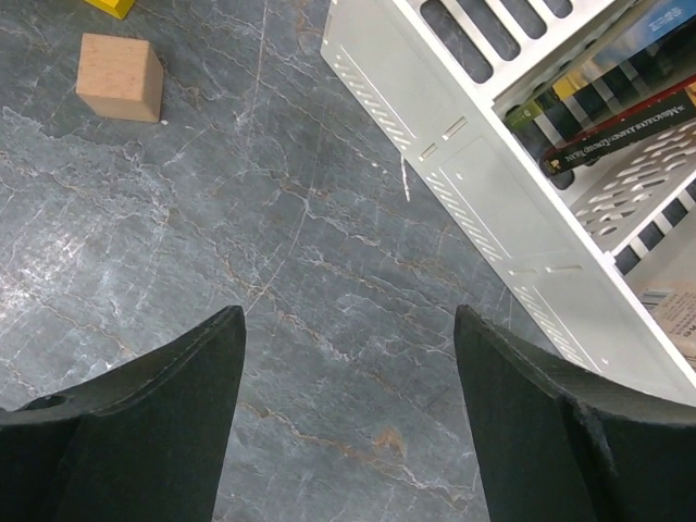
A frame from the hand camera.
<question>Left/right offset of the small wooden cube near column 121, row 73 with respect to the end effector?
a: left by 107 millimetres b: right by 107 millimetres</question>
<answer>a</answer>
<question>remaining TCP advance to the small wooden cube near column 121, row 73?
a: 203 millimetres b: 123 millimetres</question>
<answer>b</answer>
